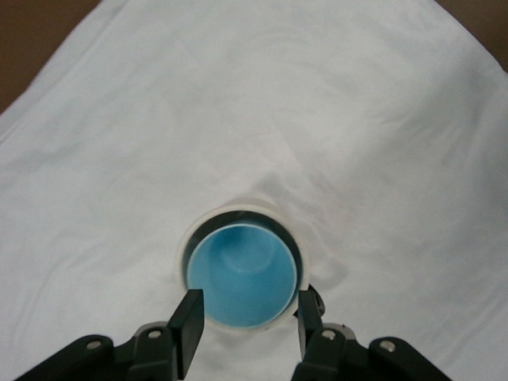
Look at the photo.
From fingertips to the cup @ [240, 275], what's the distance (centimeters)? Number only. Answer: 9.7
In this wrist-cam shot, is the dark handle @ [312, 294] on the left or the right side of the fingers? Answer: right
